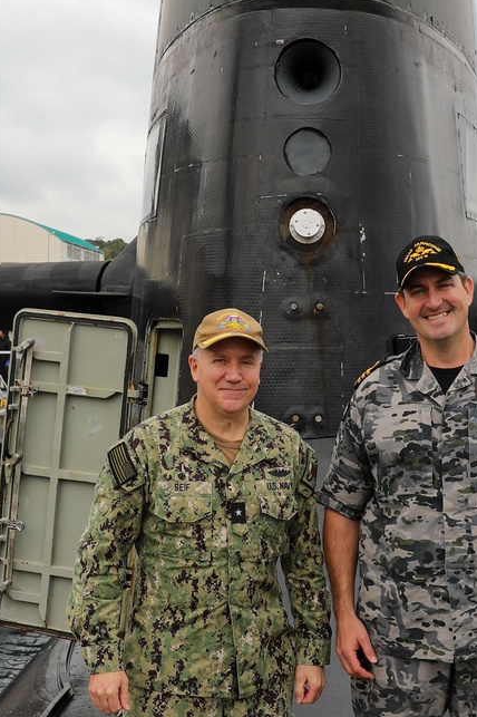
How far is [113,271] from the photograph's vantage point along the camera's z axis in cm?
672

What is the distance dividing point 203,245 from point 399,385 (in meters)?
2.00

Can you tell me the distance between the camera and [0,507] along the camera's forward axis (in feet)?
18.5

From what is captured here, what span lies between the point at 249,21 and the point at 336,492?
2.74 metres

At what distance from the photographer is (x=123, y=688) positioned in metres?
3.14

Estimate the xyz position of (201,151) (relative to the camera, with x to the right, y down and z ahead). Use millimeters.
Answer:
(-181, -1018, 5172)

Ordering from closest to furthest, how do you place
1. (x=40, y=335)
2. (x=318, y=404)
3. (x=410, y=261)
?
(x=410, y=261)
(x=318, y=404)
(x=40, y=335)

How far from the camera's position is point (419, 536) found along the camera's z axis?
3.16 metres

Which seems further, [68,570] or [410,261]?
[68,570]

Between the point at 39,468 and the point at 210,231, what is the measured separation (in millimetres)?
1717

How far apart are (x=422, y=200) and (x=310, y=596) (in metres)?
2.35

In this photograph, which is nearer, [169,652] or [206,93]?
[169,652]

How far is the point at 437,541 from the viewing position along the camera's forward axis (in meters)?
3.14

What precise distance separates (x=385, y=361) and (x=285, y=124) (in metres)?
1.97

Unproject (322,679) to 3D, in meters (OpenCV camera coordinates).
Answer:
(0.26, 0.98, 3.33)

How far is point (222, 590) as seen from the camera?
319 centimetres

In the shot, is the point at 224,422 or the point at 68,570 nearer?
the point at 224,422

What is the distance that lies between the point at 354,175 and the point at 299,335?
0.79 meters

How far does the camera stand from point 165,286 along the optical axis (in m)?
5.27

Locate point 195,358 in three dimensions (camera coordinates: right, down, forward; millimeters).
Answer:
(-126, -4, 3221)

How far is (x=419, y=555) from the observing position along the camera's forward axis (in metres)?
3.16

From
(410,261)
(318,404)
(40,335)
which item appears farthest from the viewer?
(40,335)

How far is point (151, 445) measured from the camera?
10.5ft
